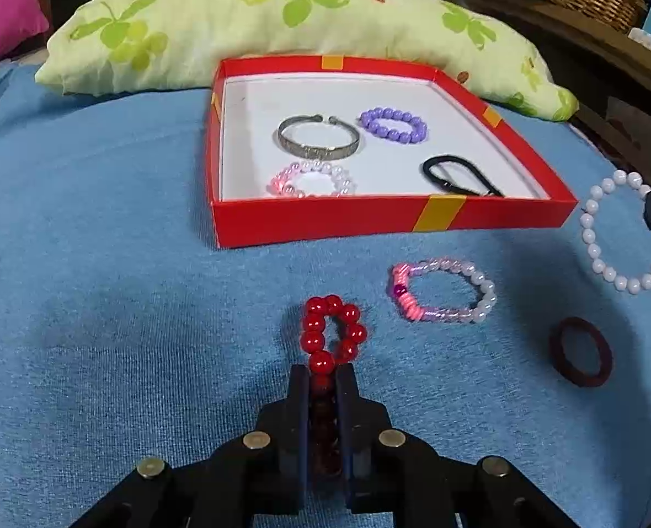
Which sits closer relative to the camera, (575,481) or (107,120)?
(575,481)

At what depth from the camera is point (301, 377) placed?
111 mm

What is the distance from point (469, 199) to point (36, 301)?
0.835ft

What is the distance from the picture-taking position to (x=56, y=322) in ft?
0.431

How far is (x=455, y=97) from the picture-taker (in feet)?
1.137

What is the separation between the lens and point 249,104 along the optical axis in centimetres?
29.1

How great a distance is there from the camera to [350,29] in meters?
0.320

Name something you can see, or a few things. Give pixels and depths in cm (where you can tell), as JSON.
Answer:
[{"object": "black hair tie", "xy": [455, 174]}, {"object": "red box", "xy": [372, 224], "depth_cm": 18.6}, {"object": "green leaf-print pillow", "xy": [262, 20], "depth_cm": 29.5}, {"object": "pink-white bracelet", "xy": [311, 179]}, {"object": "red bead bracelet", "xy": [314, 328]}, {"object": "silver bangle", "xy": [317, 144]}]

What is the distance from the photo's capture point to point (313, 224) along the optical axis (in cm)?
17.6

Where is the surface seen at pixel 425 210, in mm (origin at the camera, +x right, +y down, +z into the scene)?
(56, -30, 185)

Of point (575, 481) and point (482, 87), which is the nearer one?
point (575, 481)

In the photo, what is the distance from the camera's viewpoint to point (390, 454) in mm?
71

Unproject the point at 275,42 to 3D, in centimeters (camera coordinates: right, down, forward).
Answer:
(-5.3, -25.0, 31.9)

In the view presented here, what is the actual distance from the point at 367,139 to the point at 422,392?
0.654 feet

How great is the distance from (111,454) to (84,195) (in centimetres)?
18.2

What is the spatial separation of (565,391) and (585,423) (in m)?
0.023

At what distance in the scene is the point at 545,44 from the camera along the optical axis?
2.435ft

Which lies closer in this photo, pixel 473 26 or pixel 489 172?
pixel 489 172
